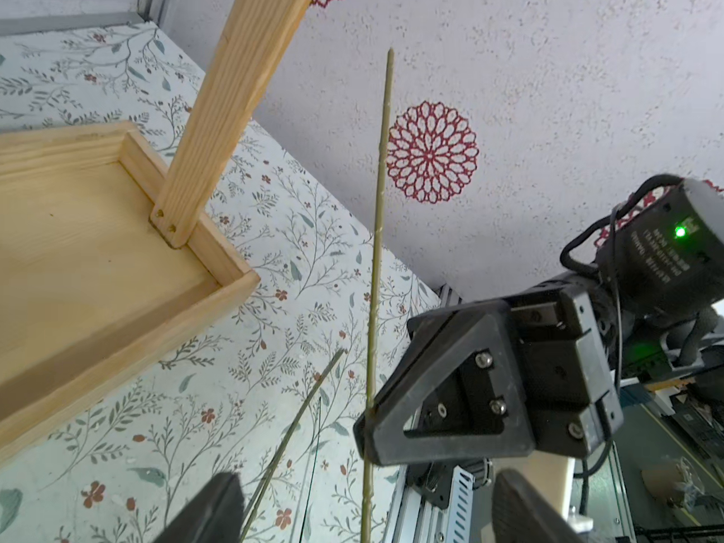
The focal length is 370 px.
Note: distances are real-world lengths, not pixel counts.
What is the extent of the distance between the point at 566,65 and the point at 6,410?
0.728 m

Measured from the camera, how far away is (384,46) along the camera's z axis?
0.606m

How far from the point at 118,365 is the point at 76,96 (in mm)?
362

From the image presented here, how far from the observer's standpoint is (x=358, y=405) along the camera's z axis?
49.3 cm

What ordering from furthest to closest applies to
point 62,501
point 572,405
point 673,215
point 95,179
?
point 95,179
point 62,501
point 673,215
point 572,405

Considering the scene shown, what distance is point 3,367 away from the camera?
12.19 inches

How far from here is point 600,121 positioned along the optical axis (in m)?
0.556

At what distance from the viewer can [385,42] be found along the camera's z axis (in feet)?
1.976

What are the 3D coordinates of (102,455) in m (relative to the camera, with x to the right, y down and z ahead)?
(-0.213, 0.143, 0.316)

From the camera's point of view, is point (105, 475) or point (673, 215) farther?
point (105, 475)

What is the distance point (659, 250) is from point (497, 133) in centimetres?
47.2

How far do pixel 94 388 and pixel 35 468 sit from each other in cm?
6.7

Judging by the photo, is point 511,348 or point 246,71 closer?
point 511,348

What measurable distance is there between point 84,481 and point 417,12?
25.95 inches

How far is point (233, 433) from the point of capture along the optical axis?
0.383 metres

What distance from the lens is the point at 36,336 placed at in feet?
1.093

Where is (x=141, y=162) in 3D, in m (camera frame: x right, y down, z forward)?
(-0.256, -0.119, 0.451)

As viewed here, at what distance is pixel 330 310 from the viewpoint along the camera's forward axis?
0.549 metres

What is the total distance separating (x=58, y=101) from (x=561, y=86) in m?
0.670

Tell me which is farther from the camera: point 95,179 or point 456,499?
point 456,499

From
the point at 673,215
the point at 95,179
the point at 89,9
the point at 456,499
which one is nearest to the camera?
the point at 673,215

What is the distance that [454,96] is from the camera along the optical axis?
0.606 meters

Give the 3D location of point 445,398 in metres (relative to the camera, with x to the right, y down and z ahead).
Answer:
(0.042, 0.060, 0.185)
